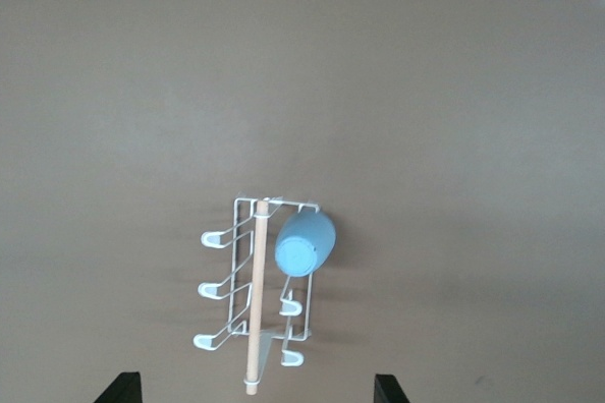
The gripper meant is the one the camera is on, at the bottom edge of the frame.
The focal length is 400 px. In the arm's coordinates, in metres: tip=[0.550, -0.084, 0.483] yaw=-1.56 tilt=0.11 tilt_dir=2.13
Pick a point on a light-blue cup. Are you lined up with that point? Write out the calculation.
Light-blue cup: pixel (307, 236)
Going straight down, the gripper lands at: (299, 260)
Offset right in the picture ≈ 0.009 m
Offset up in the picture ≈ 0.028 m
Picture right, in the arm's axes = (cos(yaw), sin(yaw)) = (cos(-1.56), sin(-1.56)) = (0.011, -1.000)
Picture up, in the arm's axes = (-sin(yaw), cos(yaw)) = (1.000, 0.011)
Move = offset right × picture right + offset up × picture up = 0.009 × (0.011, -1.000) + 0.028 × (1.000, 0.011) = (0.028, -0.009) m
New position = tip + move = (0.550, -0.084) + (0.028, -0.009) = (0.578, -0.093) m
Length of the move = √(0.028² + (-0.009)²) = 0.029 m
Lined up (within 0.02 m)? 0.029 ≥ 0.02, so no
